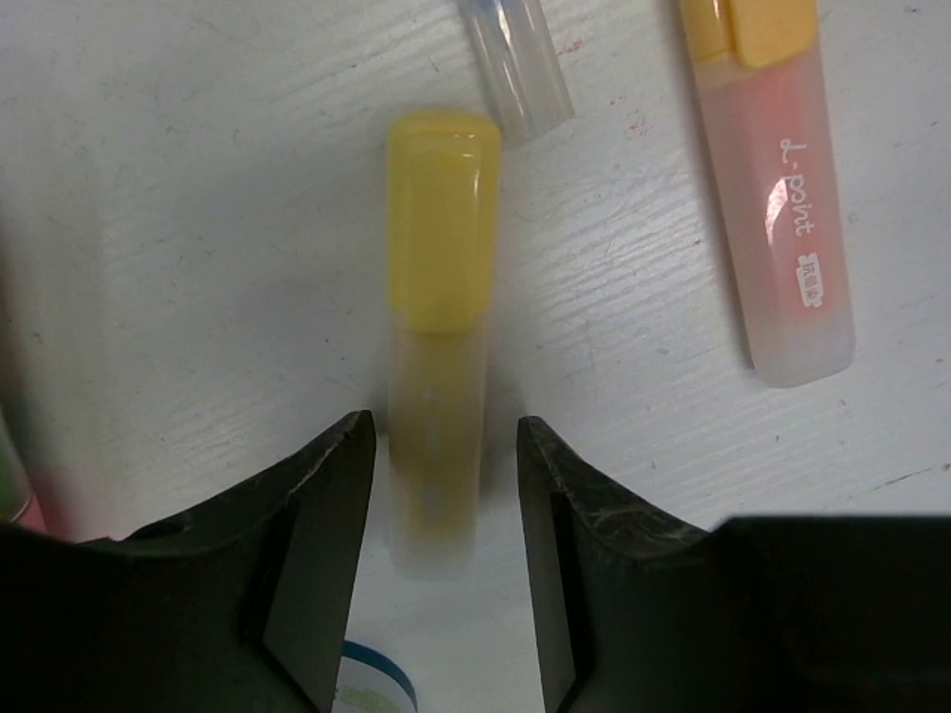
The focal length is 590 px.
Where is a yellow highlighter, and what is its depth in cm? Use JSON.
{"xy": [443, 152], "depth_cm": 11.4}
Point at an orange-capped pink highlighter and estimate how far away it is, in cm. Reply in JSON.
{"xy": [754, 48], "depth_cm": 10.9}
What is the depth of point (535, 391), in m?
0.151
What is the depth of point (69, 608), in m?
0.044
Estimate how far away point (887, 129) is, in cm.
12.9
